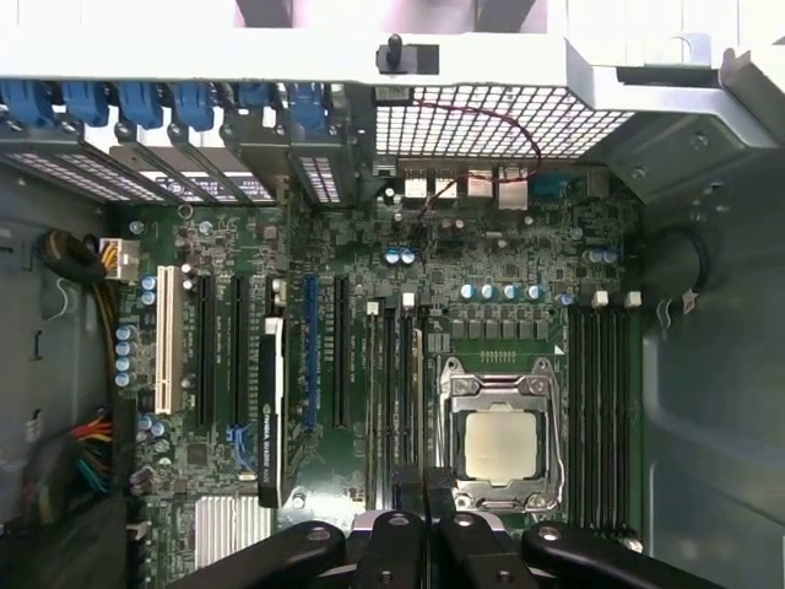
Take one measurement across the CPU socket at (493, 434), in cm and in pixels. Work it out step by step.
Real size ≈ 7.5 cm
Edges: (439, 433), (560, 436)
Size in pixels = √((560 - 439)² + (436 - 433)²) = 121 px
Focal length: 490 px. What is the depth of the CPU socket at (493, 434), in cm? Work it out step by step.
Depth = focal length × real size / size in pixels = 490 × 7.5 / 121 = 30.4 cm
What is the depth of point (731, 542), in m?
0.227
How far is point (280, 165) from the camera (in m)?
0.212
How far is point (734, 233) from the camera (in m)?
0.225
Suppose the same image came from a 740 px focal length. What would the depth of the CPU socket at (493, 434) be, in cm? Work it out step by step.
Depth = focal length × real size / size in pixels = 740 × 7.5 / 121 = 45.9 cm
